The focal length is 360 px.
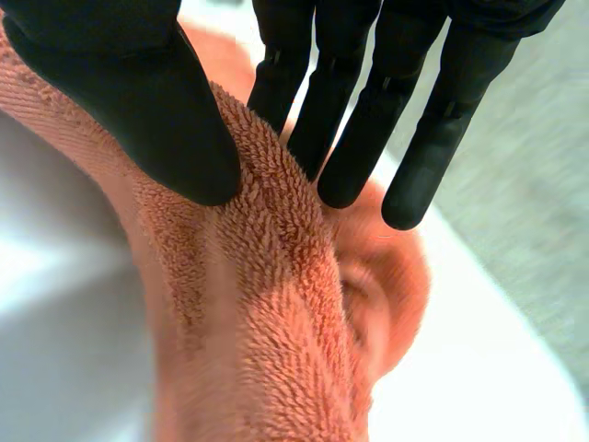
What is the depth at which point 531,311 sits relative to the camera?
648mm

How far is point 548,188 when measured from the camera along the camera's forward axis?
0.599 meters

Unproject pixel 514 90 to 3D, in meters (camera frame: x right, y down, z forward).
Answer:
(0.372, -0.212, 0.597)

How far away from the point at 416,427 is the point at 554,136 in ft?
1.780

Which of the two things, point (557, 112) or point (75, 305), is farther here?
point (557, 112)

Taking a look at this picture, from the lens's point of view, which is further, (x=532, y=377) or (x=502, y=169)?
(x=502, y=169)

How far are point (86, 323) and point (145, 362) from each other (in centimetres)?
3.2

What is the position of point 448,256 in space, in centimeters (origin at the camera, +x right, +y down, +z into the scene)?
(24.8, 6.1, 57.1)

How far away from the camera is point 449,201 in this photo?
26.95 inches

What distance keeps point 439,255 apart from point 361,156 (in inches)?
17.87

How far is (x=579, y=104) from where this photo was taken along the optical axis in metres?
0.558

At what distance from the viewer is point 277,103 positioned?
137 mm

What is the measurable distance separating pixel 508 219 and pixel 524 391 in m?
0.307

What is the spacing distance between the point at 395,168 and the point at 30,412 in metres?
0.648

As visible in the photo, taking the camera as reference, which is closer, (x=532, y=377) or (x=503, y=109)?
(x=532, y=377)

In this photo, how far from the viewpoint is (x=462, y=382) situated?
0.350 metres

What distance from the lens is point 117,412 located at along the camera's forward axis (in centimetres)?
15.0

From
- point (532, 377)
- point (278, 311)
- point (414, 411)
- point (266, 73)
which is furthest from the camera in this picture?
point (532, 377)

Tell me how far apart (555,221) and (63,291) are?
2.303ft

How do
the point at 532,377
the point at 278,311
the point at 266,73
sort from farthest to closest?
the point at 532,377 → the point at 266,73 → the point at 278,311

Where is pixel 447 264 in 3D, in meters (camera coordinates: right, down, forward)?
(0.233, 0.070, 0.540)

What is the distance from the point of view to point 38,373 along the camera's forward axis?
14.2cm

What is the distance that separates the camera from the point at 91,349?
15.8 centimetres
